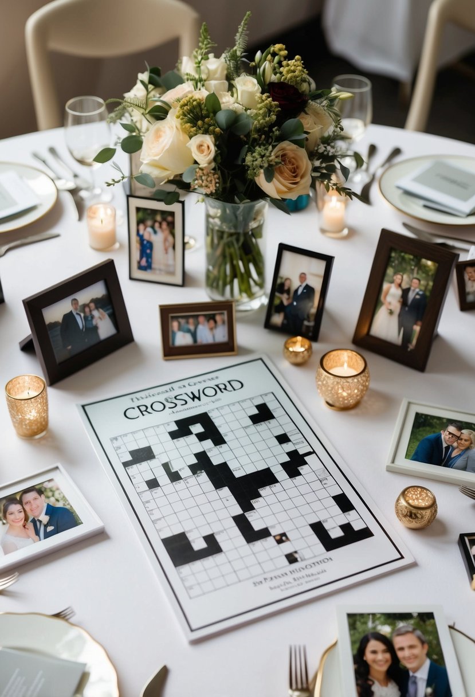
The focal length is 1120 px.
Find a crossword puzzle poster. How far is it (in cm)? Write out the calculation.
Location: (236, 497)
Edges: (106, 399), (351, 583)
Size in the image = √((351 − 106)² + (583 − 399)²) = 306 px
Actual size ≈ 38.0 cm
Distance = focal length × actual size ÷ size in the image = 1120 × 38.0 ÷ 306 = 139.1 cm
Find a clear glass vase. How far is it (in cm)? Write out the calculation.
Location: (235, 252)
Edges: (232, 203), (239, 309)
Size in the image = √((239 − 232)² + (309 − 203)²) = 106 px
Actual size ≈ 15.2 cm
Distance = focal length × actual size ÷ size in the image = 1120 × 15.2 ÷ 106 = 160.6 cm
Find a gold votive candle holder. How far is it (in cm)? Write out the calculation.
Location: (28, 405)
Edges: (23, 375), (33, 438)
Size in the image = √((33 − 23)² + (438 − 375)²) = 64 px
Actual size ≈ 8.2 cm
Distance = focal length × actual size ÷ size in the image = 1120 × 8.2 ÷ 64 = 143.5 cm
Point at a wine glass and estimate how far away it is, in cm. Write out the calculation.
Location: (87, 134)
Edges: (82, 97), (96, 196)
Size in the image = √((96 − 82)² + (196 − 97)²) = 100 px
Actual size ≈ 16.0 cm
Distance = focal length × actual size ÷ size in the image = 1120 × 16.0 ÷ 100 = 179.2 cm
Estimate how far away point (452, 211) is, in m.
1.79
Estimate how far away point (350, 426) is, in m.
1.49
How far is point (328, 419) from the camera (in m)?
1.50
